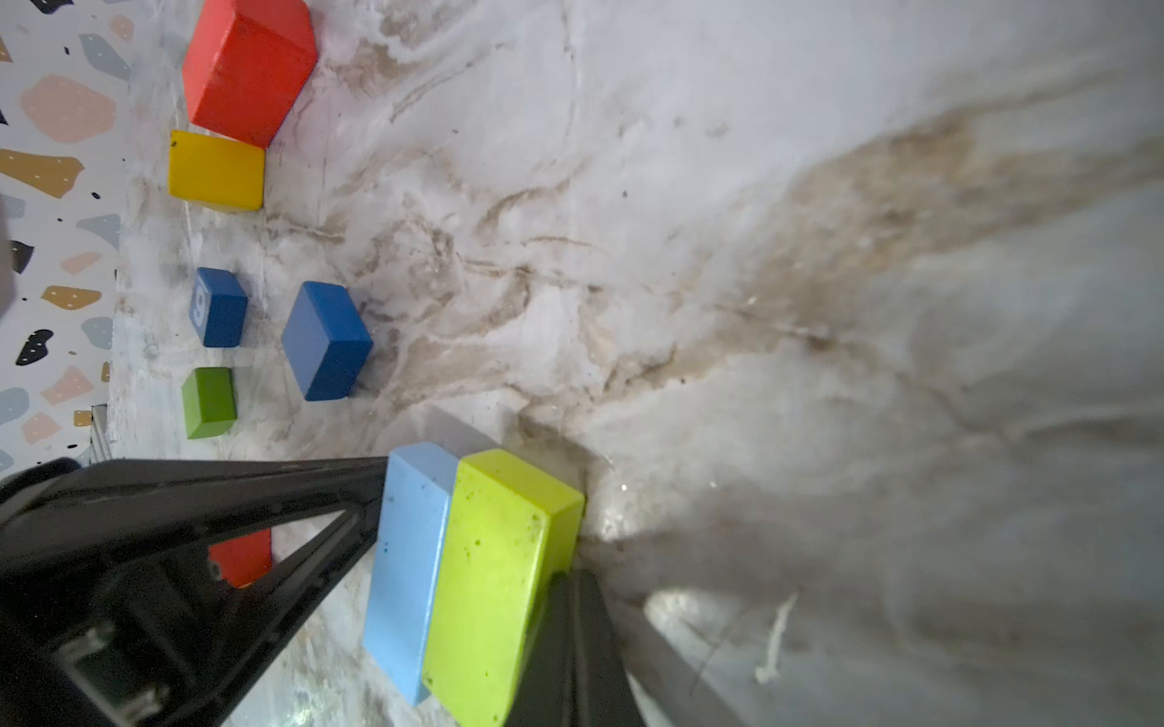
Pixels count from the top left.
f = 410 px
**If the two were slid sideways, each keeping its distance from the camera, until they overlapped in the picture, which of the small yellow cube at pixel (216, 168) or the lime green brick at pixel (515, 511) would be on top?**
the lime green brick

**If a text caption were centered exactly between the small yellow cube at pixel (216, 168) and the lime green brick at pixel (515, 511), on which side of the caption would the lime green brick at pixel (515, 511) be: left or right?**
right

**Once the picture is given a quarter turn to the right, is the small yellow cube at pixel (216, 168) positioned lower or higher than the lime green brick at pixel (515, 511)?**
higher

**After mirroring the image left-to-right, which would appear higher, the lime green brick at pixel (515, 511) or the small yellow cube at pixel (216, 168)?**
the small yellow cube

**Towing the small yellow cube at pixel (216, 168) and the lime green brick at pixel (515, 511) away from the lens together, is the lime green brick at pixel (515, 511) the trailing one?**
yes

